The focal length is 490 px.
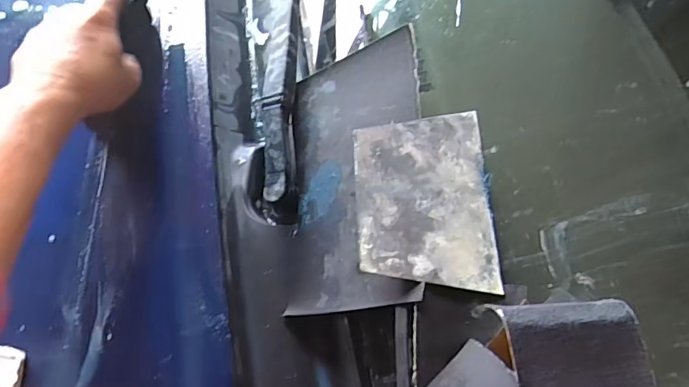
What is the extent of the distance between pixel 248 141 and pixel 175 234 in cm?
14.1

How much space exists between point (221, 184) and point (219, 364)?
0.561 feet

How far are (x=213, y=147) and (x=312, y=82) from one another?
0.12m

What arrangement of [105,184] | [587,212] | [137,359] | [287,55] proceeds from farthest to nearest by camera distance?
[287,55] > [105,184] > [137,359] > [587,212]

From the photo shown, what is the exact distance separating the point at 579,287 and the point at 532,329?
7.4 centimetres

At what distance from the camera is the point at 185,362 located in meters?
0.37

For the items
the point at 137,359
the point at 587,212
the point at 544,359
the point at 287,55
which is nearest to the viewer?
the point at 544,359

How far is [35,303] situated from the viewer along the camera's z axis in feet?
1.30

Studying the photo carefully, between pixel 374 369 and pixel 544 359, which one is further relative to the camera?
pixel 374 369

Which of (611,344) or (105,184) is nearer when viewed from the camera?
(611,344)

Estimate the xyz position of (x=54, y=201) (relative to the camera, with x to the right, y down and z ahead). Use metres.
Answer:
(-0.264, 0.007, 0.435)

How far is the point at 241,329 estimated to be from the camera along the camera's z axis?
0.41 m

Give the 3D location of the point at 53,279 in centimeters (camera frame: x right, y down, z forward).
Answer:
(-24.7, 7.4, 40.3)

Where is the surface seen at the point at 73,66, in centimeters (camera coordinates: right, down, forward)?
(-20.6, -9.6, 37.0)

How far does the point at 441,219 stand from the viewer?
14.26 inches

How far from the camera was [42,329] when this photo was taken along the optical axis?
0.39 metres

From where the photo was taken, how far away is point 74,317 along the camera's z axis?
0.39m

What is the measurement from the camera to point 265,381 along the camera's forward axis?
39.1 cm

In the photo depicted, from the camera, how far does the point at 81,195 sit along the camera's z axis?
44.0cm

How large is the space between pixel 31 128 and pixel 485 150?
32.4 centimetres

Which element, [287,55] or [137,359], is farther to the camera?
[287,55]

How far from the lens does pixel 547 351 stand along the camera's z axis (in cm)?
26.9

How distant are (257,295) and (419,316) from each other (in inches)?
6.09
